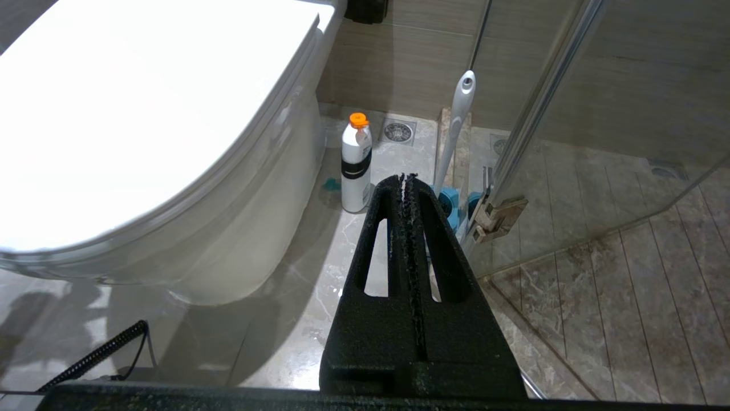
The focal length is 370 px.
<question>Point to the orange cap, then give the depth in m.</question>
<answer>(357, 120), 0.681 metres</answer>
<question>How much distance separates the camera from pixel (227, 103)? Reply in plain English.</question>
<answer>0.439 metres or so.</answer>
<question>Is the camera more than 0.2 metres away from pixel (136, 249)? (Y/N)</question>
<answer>Y.</answer>
